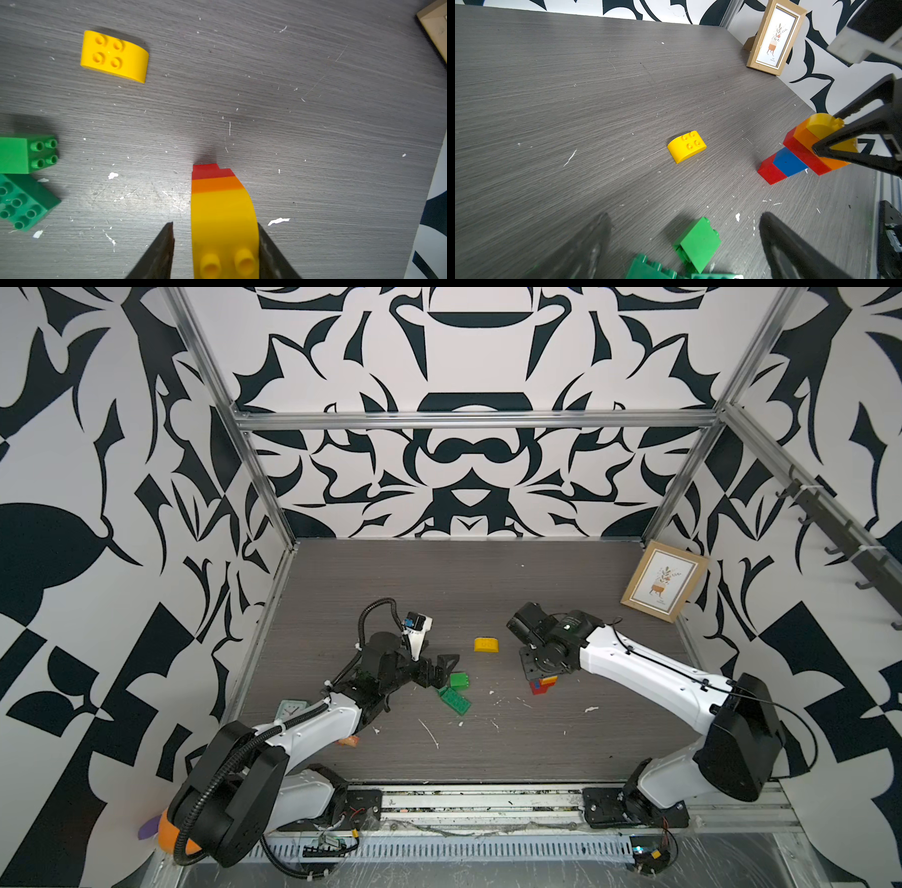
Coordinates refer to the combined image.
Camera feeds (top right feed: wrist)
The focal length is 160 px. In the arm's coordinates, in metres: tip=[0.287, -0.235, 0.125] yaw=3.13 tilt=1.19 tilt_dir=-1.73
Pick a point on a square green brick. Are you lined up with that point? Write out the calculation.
Square green brick: at (696, 244)
Spot straight below the gripper: (649, 245)
Gap right in the image: about 0.043 m
Gap up in the image: about -0.001 m
Image right, in the arm's axes = (cos(yaw), sin(yaw)) = (cos(3.13), sin(3.13)) = (-1.000, 0.012)
Image up, in the arm's axes = (-sin(yaw), cos(yaw)) = (-0.012, -1.000)
Move = gap right * image right + gap up * image up = 0.043 * (-1.000, 0.012) + (-0.001) * (-0.012, -1.000) = (-0.043, 0.002) m
Goal = tip + move = (0.287, -0.235) + (-0.043, 0.002) = (0.244, -0.233) m
Distance to move = sqrt((-0.043)^2 + 0.002^2) = 0.043 m
Lined up (within 0.02 m)? 0.043 >= 0.02, so no
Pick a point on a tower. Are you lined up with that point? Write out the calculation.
Tower: at (803, 154)
Spot straight below the gripper: (649, 245)
Gap right in the image: about 0.189 m
Gap up in the image: about 0.098 m
Image right, in the arm's axes = (cos(yaw), sin(yaw)) = (cos(3.13), sin(3.13)) = (-1.000, 0.012)
Image up, in the arm's axes = (-sin(yaw), cos(yaw)) = (-0.012, -1.000)
Move = gap right * image right + gap up * image up = 0.189 * (-1.000, 0.012) + 0.098 * (-0.012, -1.000) = (-0.190, -0.096) m
Goal = tip + move = (0.287, -0.235) + (-0.190, -0.096) = (0.097, -0.331) m
Distance to move = sqrt((-0.190)^2 + (-0.096)^2) = 0.213 m
Lined up (within 0.02 m)? 0.213 >= 0.02, so no
